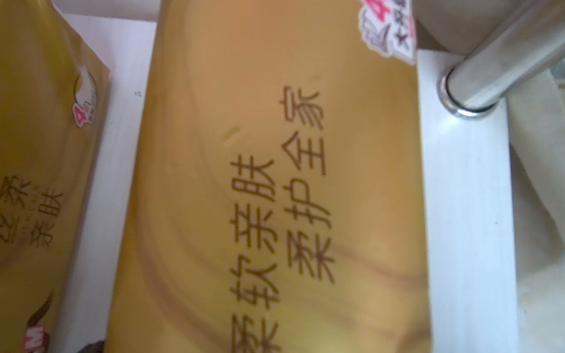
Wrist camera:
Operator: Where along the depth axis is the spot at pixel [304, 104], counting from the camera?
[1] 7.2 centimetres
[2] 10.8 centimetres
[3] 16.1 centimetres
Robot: [1] 7.2 centimetres
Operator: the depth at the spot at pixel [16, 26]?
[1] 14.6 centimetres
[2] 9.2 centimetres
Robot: [2] 9.2 centimetres
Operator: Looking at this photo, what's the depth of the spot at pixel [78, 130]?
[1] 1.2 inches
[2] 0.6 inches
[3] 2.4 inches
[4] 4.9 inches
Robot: [4] 4.9 inches
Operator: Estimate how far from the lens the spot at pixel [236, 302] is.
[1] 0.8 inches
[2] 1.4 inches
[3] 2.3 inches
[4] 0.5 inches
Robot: [3] 2.3 inches
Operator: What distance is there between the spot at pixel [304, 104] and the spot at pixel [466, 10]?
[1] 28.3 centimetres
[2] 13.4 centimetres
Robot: [2] 13.4 centimetres
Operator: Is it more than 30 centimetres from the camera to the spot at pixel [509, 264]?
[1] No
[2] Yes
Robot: [1] No
